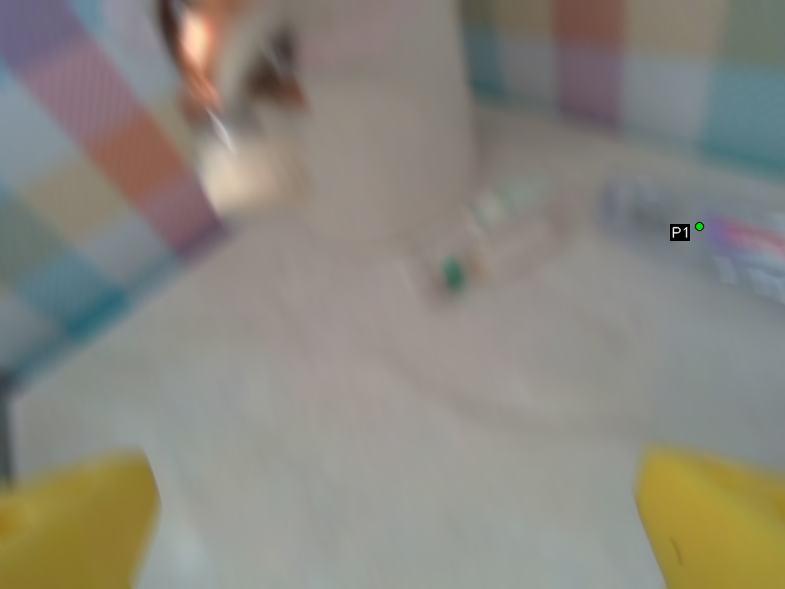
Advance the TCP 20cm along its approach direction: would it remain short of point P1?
Yes
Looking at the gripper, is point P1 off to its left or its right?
Right
